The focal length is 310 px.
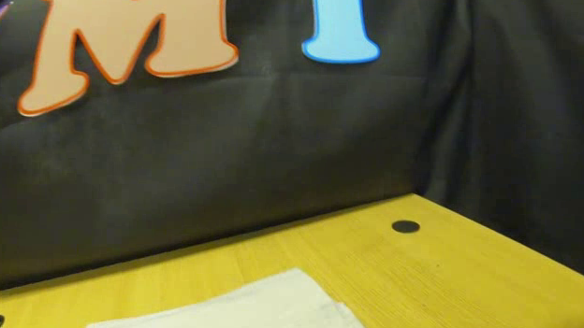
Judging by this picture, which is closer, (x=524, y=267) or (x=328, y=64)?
(x=524, y=267)

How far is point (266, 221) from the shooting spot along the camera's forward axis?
1.818 ft

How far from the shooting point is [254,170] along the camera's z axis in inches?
20.14

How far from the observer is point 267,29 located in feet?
1.50

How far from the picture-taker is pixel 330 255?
44.6 centimetres

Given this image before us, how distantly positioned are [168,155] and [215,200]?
0.12 metres

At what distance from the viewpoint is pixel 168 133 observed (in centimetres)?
43.8

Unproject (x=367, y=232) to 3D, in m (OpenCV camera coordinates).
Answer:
(0.134, 0.137, 0.506)

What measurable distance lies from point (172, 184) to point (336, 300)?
0.32 meters

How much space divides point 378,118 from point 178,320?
0.52 m

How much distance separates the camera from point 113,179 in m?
0.42

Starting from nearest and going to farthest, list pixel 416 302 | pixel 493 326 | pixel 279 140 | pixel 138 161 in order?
pixel 493 326 < pixel 416 302 < pixel 138 161 < pixel 279 140

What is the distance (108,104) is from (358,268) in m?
0.47

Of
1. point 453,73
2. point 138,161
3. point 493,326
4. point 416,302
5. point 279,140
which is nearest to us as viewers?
point 493,326

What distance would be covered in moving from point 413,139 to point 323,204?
10.11 inches

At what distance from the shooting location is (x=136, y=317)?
1.107 ft

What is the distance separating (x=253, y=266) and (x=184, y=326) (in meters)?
0.17

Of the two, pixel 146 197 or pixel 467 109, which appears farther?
pixel 467 109

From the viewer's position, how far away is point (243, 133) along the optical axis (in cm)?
48.9

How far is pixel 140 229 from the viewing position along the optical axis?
0.46m

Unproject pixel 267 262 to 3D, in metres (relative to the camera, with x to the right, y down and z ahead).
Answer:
(-0.043, 0.174, 0.449)

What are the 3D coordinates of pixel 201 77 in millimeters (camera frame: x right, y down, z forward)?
(-142, -157, 436)

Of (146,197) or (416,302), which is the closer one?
(416,302)
